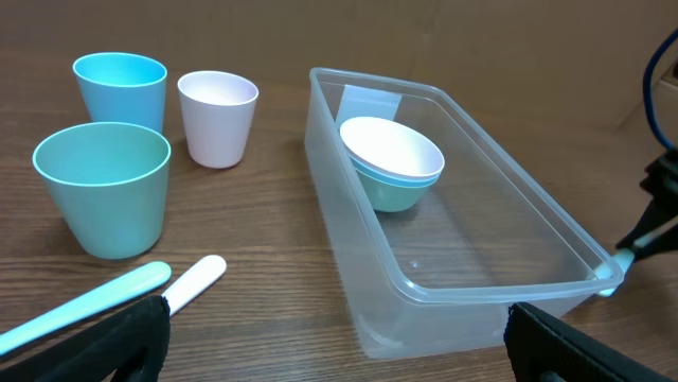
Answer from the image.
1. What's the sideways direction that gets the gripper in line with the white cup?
left
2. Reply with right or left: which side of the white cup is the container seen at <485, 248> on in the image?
right
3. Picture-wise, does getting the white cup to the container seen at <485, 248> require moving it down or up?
down
